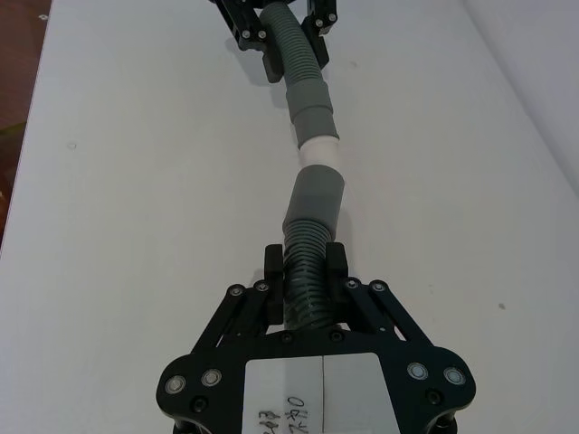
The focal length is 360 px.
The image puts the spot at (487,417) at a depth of 21.7 centimetres.
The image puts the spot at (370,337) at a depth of 11.3 centimetres.
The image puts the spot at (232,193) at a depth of 25.7 centimetres.
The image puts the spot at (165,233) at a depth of 23.4 centimetres.
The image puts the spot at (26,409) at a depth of 17.9 centimetres.
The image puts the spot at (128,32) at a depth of 31.2 centimetres.
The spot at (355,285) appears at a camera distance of 15.0 centimetres.
